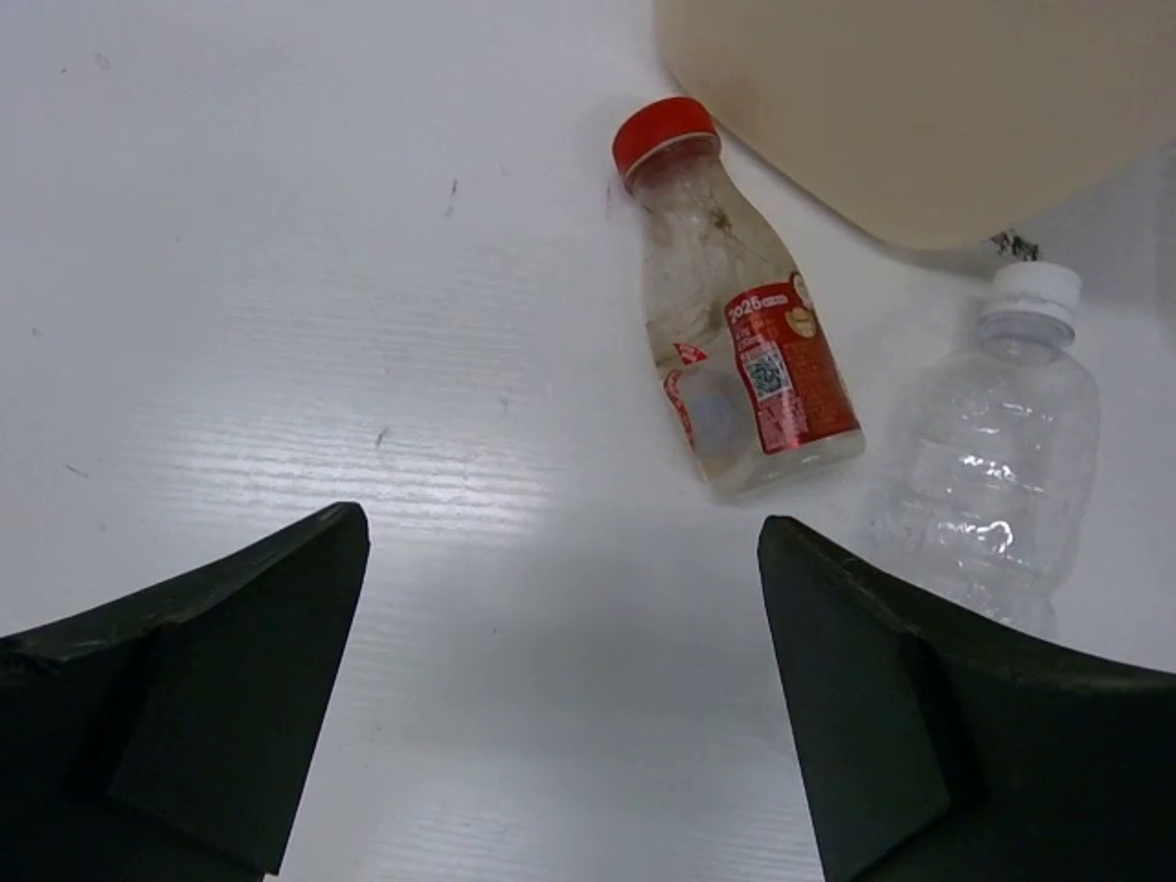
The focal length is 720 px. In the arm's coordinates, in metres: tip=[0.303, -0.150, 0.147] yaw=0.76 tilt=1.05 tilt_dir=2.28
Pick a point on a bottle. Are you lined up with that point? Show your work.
Bottle: at (754, 386)
Where the gripper would land, going straight down: (540, 546)
Error right in the picture ≈ 0.069 m
Error up in the picture ≈ 0.053 m
Picture right, in the arm's axes = (cos(yaw), sin(yaw)) = (cos(0.76), sin(0.76)) = (0.725, 0.689)
Picture up, in the arm's axes = (-sin(yaw), cos(yaw)) = (-0.689, 0.725)
Move = error right · picture right + error up · picture up = 0.069 · (0.725, 0.689) + 0.053 · (-0.689, 0.725) = (0.014, 0.086) m
New position = tip + move = (0.303, -0.150) + (0.014, 0.086) = (0.317, -0.064) m
Distance to move = √(0.014² + 0.086²) = 0.087 m
Lined up (within 0.02 m)? 0.087 ≥ 0.02, so no
